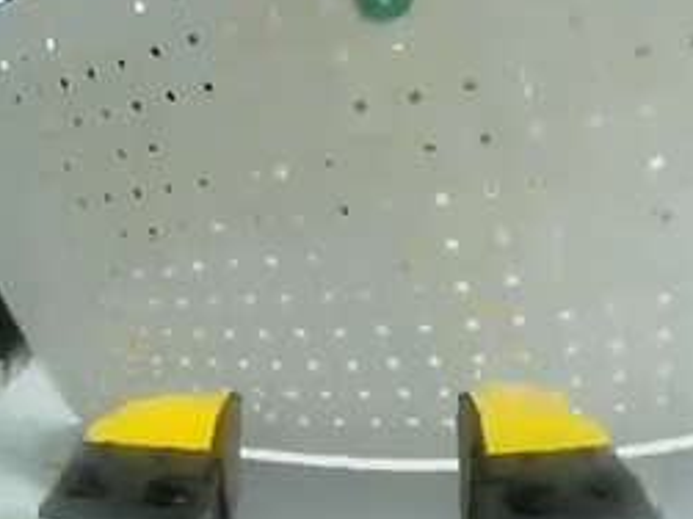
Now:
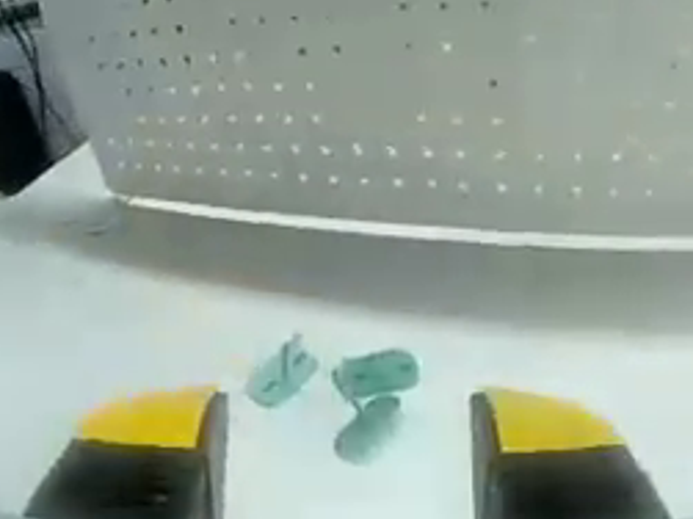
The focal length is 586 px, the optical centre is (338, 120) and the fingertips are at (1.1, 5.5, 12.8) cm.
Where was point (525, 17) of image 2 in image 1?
[497, 215]
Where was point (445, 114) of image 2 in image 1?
[423, 321]
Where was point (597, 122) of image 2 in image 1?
[589, 312]
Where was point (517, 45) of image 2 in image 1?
[490, 242]
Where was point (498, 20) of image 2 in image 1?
[469, 219]
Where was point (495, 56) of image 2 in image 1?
[474, 265]
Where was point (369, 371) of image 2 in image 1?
out of view
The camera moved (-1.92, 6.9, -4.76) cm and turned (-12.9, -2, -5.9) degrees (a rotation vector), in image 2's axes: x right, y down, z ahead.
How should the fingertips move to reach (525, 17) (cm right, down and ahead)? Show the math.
In image 1: (497, 215)
Lens distortion: too large to triangulate
Depth by eye ≈ 32.5 cm
Right of the camera ≈ 10.9 cm
Down from the camera ≈ -6.0 cm
Offset = (right, down, depth) − fingertips = (10.9, -6.0, 32.5) − (1.1, 5.5, 12.8) = (9.8, -11.5, 19.7) cm
Between the fingers? no
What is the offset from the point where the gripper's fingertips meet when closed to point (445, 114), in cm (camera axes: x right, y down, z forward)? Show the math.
In image 1: (423, 321)
Lens distortion: too large to triangulate
Depth by eye ≈ 37.7 cm
Right of the camera = (x − centre x) × depth / focal length = (445 − 338) × 37.7 / 586 = 6.9 cm
Down from the camera = (y − centre y) × depth / focal length = (114 − 120) × 37.7 / 586 = -0.4 cm
Offset = (right, down, depth) − fingertips = (6.9, -0.4, 37.7) − (1.1, 5.5, 12.8) = (5.8, -5.9, 24.9) cm
Between the fingers? no
